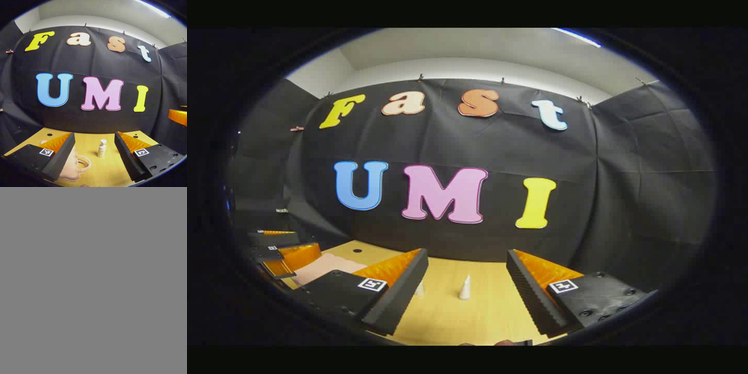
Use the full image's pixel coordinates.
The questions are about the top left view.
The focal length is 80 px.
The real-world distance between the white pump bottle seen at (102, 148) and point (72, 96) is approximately 52.9 centimetres.
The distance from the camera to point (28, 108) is 68.7 centimetres.
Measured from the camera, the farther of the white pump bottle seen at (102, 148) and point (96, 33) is point (96, 33).
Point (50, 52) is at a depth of 70.5 centimetres.
